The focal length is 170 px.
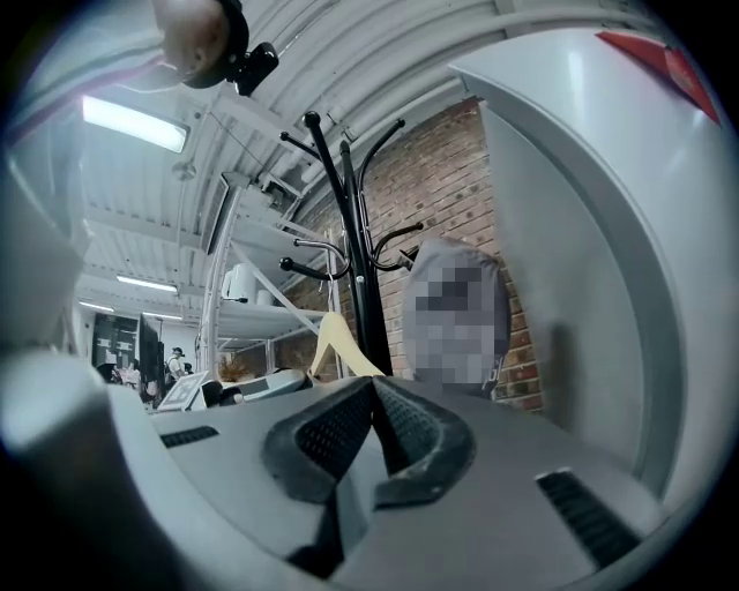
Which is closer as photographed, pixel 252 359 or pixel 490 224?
pixel 490 224

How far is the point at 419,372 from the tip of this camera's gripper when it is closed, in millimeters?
86

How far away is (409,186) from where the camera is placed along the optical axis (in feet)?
2.918

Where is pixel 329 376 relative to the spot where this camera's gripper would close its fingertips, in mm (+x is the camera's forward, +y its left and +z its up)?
(952, 263, -495)

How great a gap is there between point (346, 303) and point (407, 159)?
3.208ft

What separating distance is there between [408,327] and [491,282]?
9.7cm

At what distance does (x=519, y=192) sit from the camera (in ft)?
0.617

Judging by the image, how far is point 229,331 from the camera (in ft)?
3.331

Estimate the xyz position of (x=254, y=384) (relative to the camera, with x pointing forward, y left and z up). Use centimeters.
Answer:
(17.0, 13.8, -10.9)

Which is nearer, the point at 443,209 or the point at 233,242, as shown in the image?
the point at 233,242

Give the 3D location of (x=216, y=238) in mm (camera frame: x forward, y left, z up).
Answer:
(1686, 1904, 673)

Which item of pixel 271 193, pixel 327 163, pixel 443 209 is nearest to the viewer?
pixel 327 163

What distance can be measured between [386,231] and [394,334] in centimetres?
55.9

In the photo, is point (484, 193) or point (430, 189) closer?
point (484, 193)

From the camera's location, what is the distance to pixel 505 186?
228 mm

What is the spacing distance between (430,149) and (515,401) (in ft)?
4.291

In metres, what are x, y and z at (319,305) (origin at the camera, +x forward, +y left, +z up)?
(1.232, 0.375, -0.090)

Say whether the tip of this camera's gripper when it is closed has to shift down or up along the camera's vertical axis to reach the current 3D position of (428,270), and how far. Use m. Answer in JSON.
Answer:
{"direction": "up", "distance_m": 0.076}

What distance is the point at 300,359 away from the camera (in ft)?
4.233

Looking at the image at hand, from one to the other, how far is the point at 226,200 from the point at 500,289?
6.817 feet

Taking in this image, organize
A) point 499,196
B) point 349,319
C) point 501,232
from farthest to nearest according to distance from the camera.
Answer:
point 349,319 > point 501,232 > point 499,196

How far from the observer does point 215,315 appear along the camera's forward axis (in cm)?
48.8

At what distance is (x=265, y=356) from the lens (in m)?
1.614

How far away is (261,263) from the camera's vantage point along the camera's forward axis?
3.677 ft

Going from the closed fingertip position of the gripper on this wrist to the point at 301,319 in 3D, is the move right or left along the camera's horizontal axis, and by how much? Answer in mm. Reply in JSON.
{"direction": "left", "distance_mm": 321}

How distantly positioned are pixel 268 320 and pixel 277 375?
0.807 m

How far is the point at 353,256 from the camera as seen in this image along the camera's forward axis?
30.5 cm
